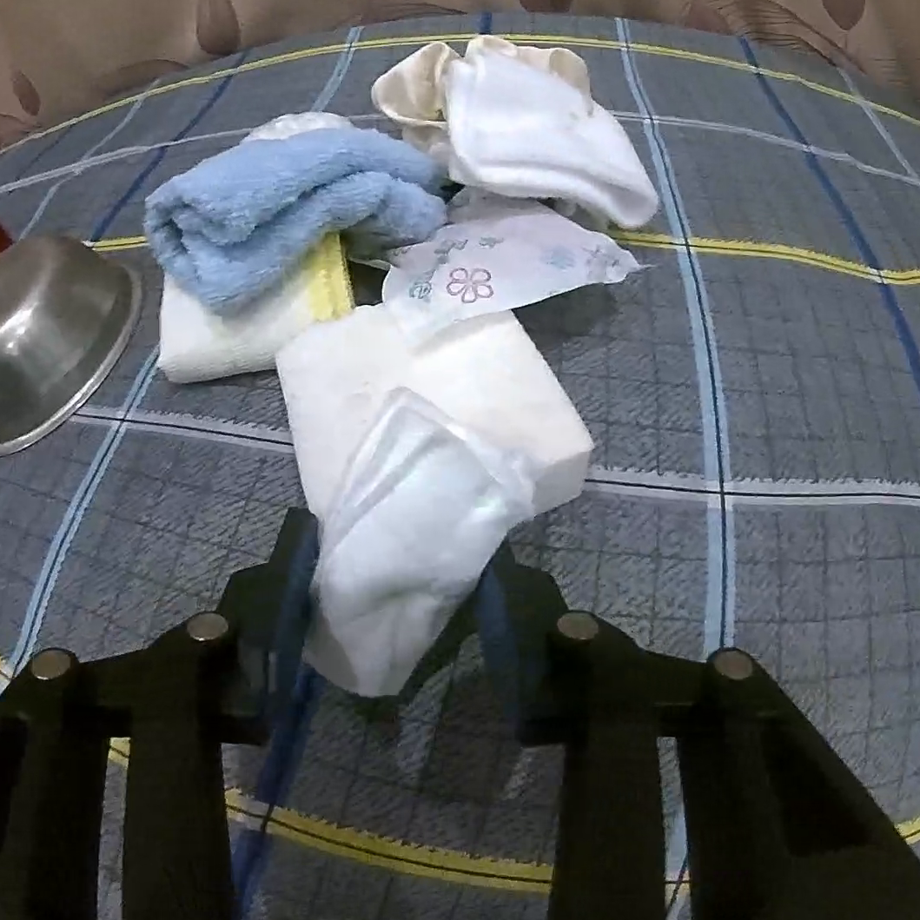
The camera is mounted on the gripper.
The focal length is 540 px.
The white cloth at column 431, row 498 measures 29mm across.
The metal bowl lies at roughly 186mm from the camera.
